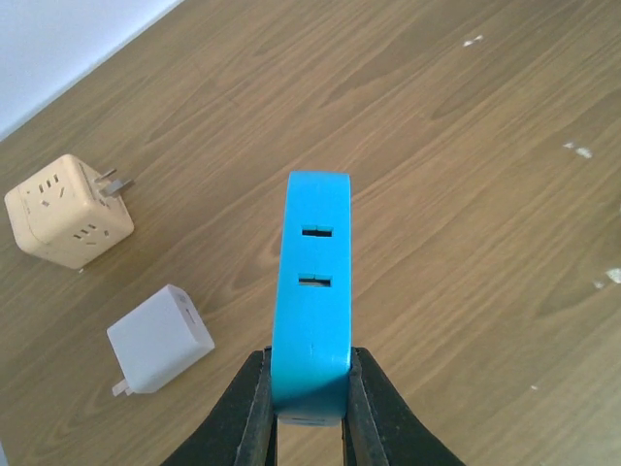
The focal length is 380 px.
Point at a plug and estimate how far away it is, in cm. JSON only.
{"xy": [68, 211], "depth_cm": 25.3}
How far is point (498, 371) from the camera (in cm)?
21.8
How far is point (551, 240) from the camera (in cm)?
23.6
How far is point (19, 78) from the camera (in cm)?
36.4
